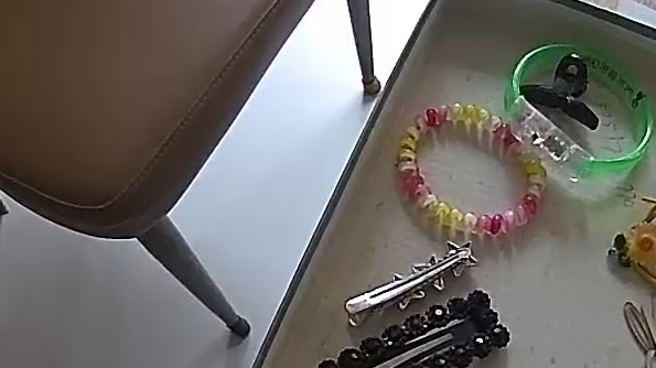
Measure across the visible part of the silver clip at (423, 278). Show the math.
True size ≈ 6.2 cm
Opposite edges: (348, 319), (472, 252)
Size in the image = √((472 - 348)² + (319 - 252)²) = 141 px
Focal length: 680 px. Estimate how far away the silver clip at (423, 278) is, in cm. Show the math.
Depth = focal length × true size / size in the image = 680 × 6.2 / 141 = 29.9 cm
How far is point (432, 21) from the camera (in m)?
0.328
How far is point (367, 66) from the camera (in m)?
0.950
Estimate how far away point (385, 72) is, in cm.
103.6
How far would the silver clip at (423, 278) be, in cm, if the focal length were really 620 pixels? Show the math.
Depth = focal length × true size / size in the image = 620 × 6.2 / 141 = 27.3 cm
